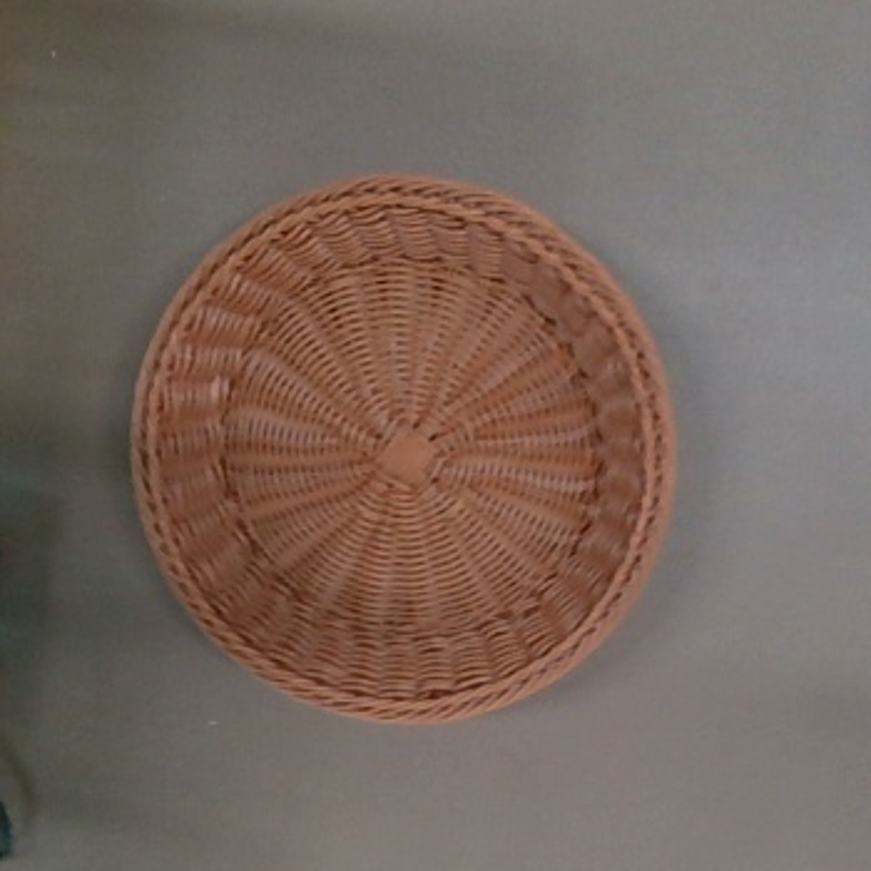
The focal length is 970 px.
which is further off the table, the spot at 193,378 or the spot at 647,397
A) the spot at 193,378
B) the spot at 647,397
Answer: B
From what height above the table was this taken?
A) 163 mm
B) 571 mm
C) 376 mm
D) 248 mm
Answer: B
